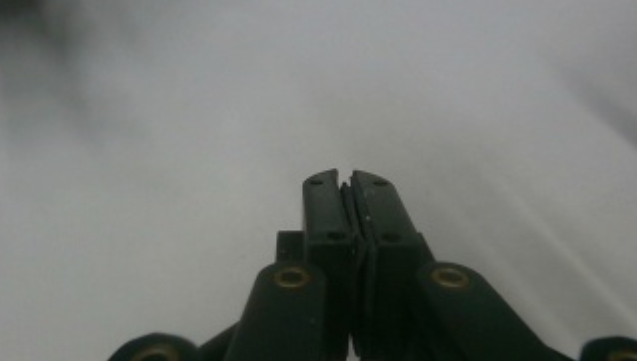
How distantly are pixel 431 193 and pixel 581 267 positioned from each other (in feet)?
0.171

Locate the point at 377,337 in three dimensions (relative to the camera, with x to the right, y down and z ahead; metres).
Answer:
(0.011, 0.028, 0.078)

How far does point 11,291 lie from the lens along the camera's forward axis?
14.8cm

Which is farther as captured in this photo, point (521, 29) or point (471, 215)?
point (521, 29)

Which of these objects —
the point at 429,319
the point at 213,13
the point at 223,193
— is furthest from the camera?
the point at 213,13

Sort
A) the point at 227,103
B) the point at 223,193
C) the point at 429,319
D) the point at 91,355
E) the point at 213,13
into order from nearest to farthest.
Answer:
the point at 429,319
the point at 91,355
the point at 223,193
the point at 227,103
the point at 213,13

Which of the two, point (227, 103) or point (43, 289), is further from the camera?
point (227, 103)

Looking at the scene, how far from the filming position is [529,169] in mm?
161

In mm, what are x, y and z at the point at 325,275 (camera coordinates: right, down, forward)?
(1, 16, 71)

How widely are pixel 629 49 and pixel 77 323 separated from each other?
24.0cm

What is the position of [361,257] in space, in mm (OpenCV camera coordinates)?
(8, 14, 79)

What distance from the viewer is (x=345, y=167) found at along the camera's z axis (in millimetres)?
167

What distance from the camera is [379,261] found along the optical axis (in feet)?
0.247

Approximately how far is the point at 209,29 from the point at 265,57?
36 millimetres

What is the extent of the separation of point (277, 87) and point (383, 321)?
0.132 meters

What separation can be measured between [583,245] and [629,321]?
0.025 metres

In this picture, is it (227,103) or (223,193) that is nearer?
(223,193)

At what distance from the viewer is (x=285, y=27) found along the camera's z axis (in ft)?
0.682

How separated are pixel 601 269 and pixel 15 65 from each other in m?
0.261

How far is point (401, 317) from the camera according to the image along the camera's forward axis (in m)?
0.077

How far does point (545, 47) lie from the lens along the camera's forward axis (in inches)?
7.54

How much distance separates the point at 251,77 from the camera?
193 mm

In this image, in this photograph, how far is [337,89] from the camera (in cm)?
18.6
